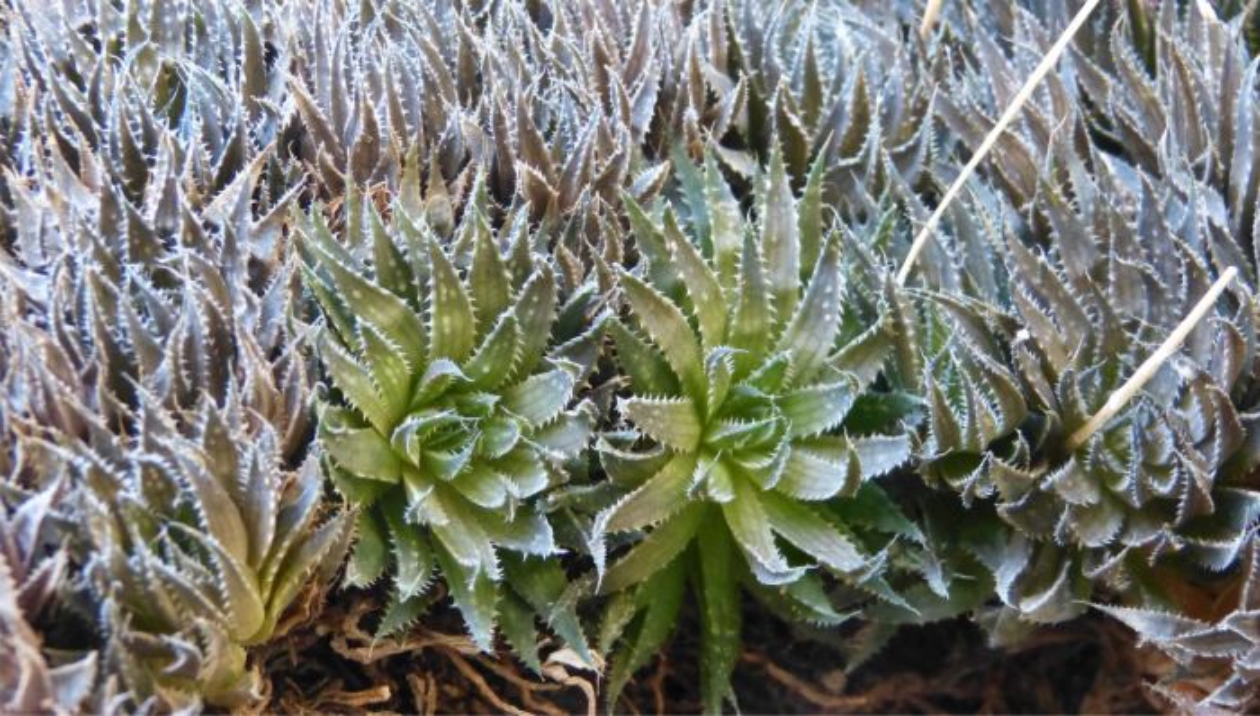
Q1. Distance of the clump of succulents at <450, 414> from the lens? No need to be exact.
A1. 404 mm

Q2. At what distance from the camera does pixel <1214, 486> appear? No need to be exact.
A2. 422 mm

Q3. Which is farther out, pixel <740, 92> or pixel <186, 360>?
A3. Pixel <740, 92>

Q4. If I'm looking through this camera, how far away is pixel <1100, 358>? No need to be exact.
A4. 428 mm

